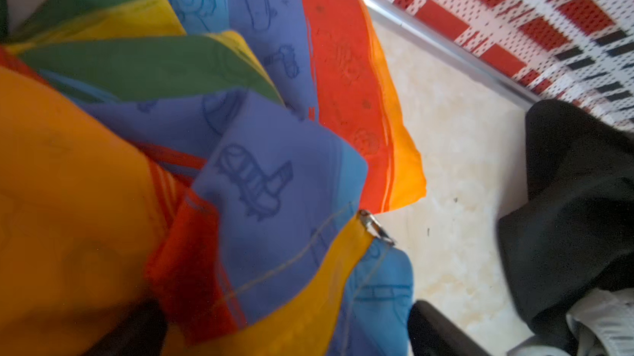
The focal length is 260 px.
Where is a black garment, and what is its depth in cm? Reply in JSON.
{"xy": [573, 238], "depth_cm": 23.8}
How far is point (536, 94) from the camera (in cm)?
37.0
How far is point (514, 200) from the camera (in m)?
0.277
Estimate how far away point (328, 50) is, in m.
0.178
